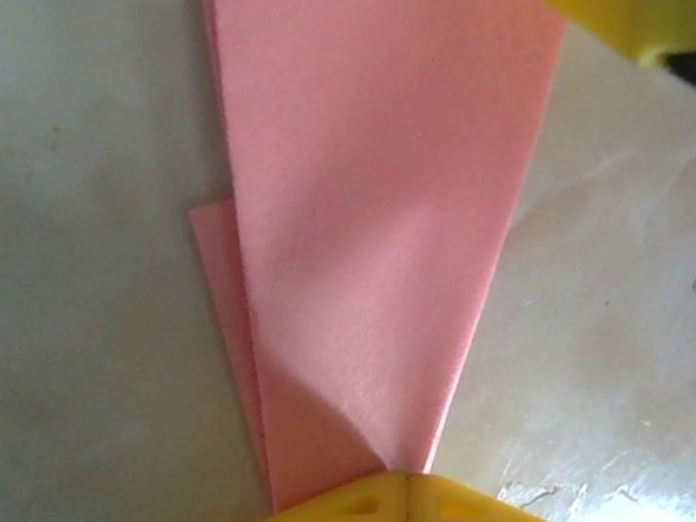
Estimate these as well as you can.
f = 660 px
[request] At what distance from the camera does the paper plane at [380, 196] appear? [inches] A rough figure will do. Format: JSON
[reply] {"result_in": 3}
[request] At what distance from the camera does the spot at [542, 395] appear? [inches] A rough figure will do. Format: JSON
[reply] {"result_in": 4}
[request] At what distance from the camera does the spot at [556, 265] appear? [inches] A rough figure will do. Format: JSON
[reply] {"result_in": 4}
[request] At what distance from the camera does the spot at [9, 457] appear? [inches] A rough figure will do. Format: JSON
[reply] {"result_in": 3}
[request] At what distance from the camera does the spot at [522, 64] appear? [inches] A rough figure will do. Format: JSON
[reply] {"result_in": 3}
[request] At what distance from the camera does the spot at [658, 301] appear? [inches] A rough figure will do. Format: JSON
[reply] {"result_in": 4}
